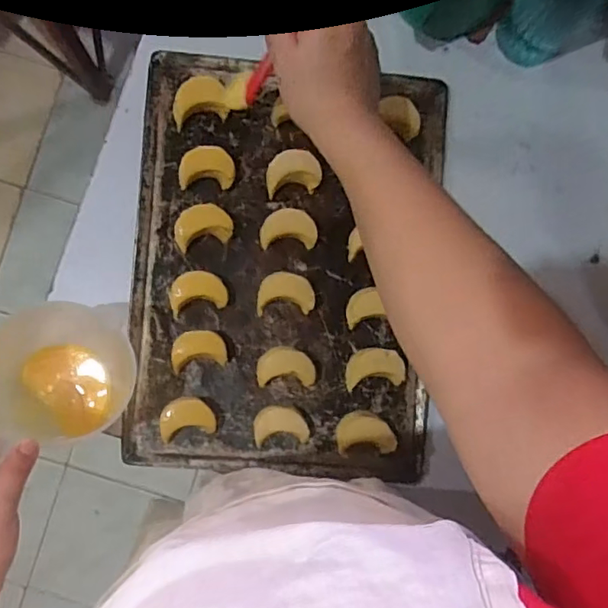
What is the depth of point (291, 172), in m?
0.59
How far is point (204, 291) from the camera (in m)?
0.59
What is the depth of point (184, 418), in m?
0.58
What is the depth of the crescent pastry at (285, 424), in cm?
58.7
